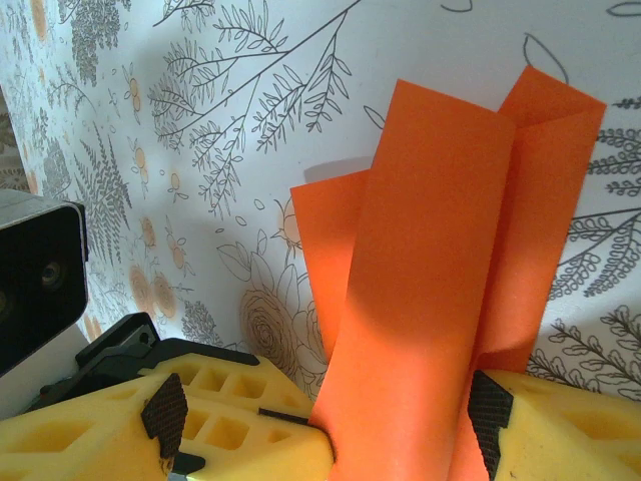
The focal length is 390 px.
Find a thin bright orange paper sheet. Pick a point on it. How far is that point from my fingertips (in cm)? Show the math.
Where the fingertips would meet: pixel (328, 389), depth ≈ 9.3 cm
Thin bright orange paper sheet: pixel (382, 373), depth ≈ 9.5 cm
Ahead = object depth − fingertip depth = 9.5 − 9.3 = 0.2 cm
Right of the fingertips ≈ 1.3 cm
Down from the fingertips ≈ -0.3 cm
Straight-line distance = √(ahead² + right² + down²) = √(0.2² + 1.3² + (-0.3)²) = 1.3 cm
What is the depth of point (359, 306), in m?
0.095
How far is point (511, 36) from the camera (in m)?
0.074
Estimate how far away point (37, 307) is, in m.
0.114
